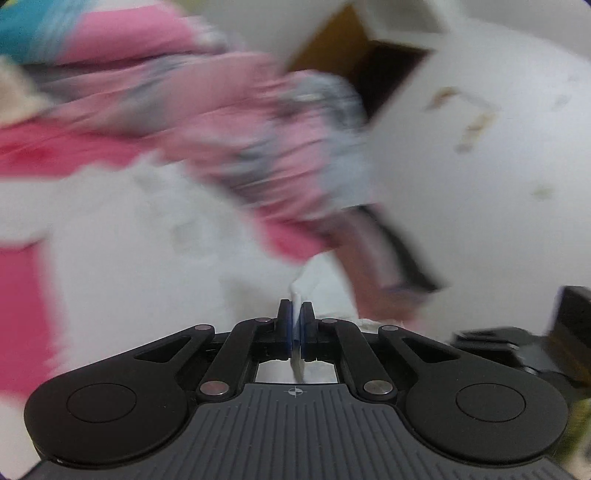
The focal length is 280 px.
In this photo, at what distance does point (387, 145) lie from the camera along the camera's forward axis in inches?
74.34

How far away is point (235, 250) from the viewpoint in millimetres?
476

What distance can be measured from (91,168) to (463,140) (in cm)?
183.8

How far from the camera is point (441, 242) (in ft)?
4.693

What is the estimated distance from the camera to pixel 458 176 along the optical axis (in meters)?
1.430

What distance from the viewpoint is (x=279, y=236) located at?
67.2cm

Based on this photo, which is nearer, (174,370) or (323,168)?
(174,370)

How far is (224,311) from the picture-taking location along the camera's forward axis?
34.2 centimetres

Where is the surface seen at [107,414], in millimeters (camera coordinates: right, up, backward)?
(-45, -40, -44)

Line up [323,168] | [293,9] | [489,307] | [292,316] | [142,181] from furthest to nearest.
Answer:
1. [293,9]
2. [489,307]
3. [323,168]
4. [142,181]
5. [292,316]

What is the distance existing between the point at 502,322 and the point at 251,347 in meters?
1.462

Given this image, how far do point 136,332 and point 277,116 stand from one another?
698 millimetres

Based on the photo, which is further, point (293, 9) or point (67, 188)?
point (293, 9)

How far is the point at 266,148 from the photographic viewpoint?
0.648 m

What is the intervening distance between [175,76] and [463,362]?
2.253 ft

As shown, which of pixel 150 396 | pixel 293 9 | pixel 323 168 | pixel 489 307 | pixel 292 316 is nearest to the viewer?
pixel 150 396

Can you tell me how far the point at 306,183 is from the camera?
72.3cm

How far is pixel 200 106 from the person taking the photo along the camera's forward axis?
59.0cm

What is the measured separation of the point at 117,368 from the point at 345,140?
0.930m

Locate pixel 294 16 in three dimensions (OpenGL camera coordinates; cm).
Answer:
(-2.7, 200.0, -183.6)

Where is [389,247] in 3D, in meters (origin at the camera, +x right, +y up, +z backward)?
(0.216, -0.010, -0.625)

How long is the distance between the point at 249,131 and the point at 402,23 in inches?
98.96

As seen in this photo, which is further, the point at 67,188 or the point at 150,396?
the point at 67,188
